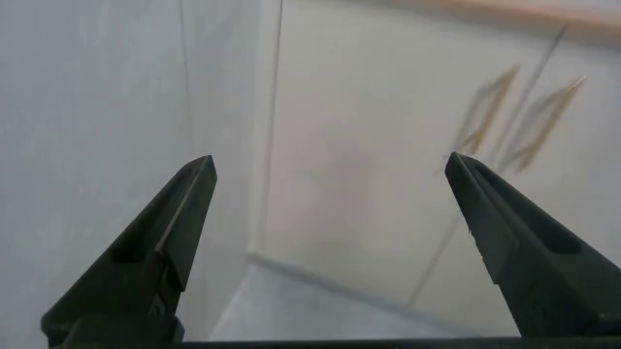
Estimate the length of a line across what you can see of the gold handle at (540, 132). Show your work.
Actual size ≈ 13.6 cm
Opposite edges: (519, 165), (571, 84)
Size in pixels = √((571 - 519)² + (165 - 84)²) = 96 px
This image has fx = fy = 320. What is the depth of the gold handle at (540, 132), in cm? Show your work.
Depth = focal length × actual size / size in pixels = 320 × 13.6 / 96 = 45.3 cm
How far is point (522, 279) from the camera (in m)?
0.090
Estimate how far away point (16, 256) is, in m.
0.262
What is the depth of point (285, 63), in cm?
53.5
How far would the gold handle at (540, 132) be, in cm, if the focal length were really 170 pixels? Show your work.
Depth = focal length × actual size / size in pixels = 170 × 13.6 / 96 = 24.1 cm
